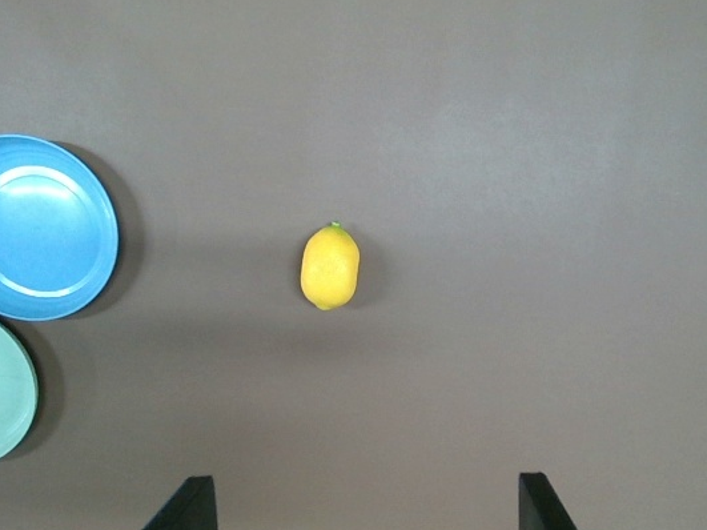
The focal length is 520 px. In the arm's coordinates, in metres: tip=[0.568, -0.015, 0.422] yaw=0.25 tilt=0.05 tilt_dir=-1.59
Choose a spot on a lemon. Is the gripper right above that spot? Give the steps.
Lemon: pixel (333, 257)
Where the gripper would land: (395, 282)
Offset right in the picture: about -0.060 m
Offset up in the picture: about 0.036 m
Picture right, in the arm's axes = (cos(yaw), sin(yaw)) = (cos(0.25), sin(0.25)) = (0.969, 0.247)
Picture up, in the arm's axes = (-sin(yaw), cos(yaw)) = (-0.247, 0.969)
Move = offset right * picture right + offset up * picture up = -0.060 * (0.969, 0.247) + 0.036 * (-0.247, 0.969) = (-0.067, 0.020) m
Target = tip + move = (0.568, -0.015) + (-0.067, 0.020) = (0.501, 0.005) m
Length of the move = sqrt((-0.067)^2 + 0.020^2) = 0.070 m
Lined up (within 0.02 m)? 0.070 >= 0.02, so no
